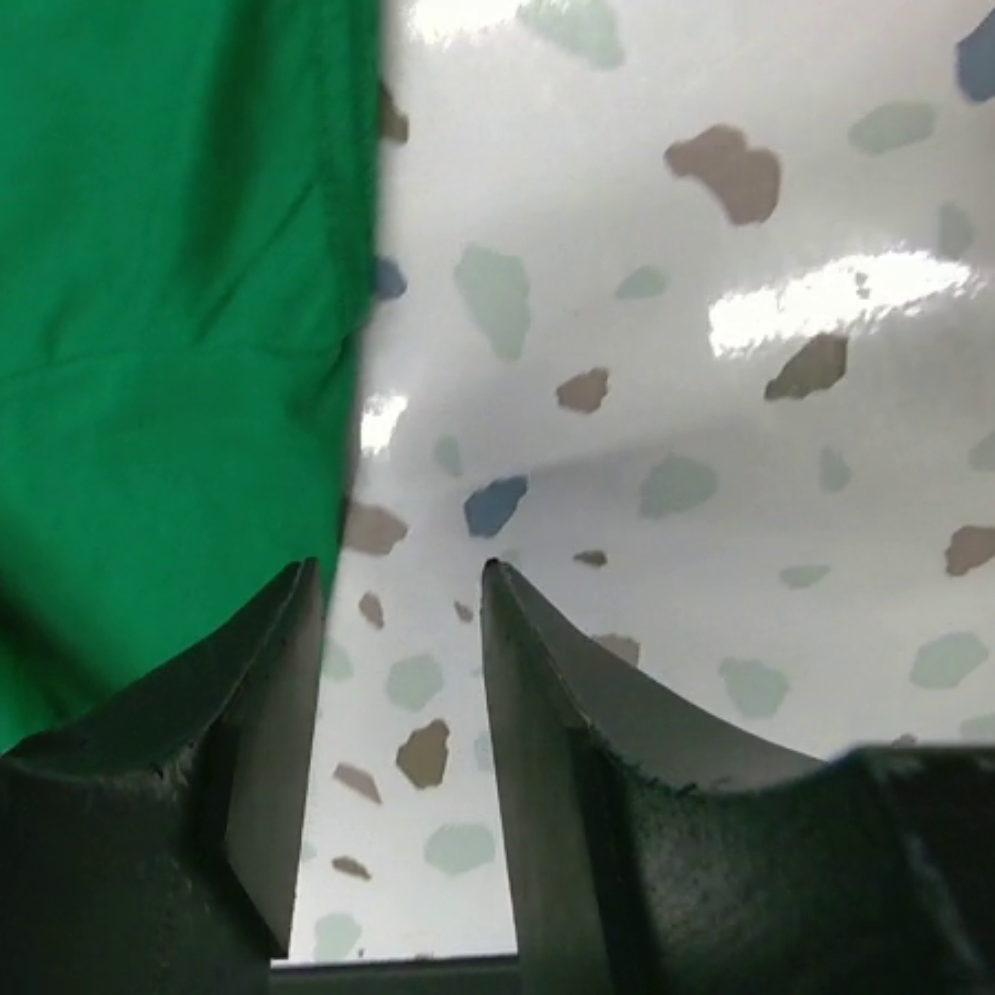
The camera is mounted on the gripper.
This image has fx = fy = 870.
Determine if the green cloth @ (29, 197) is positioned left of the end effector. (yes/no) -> yes
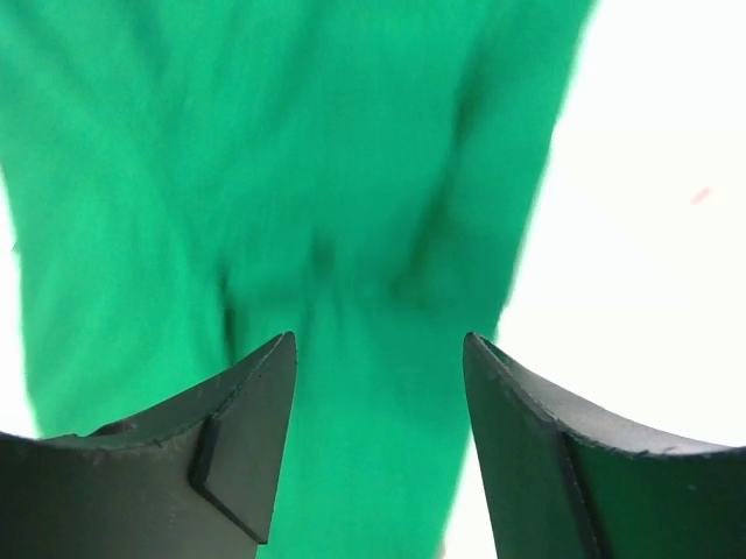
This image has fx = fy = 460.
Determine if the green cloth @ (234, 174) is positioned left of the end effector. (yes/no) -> yes
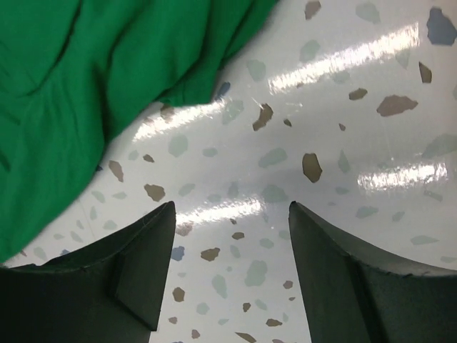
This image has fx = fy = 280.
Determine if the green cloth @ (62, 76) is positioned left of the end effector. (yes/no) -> yes
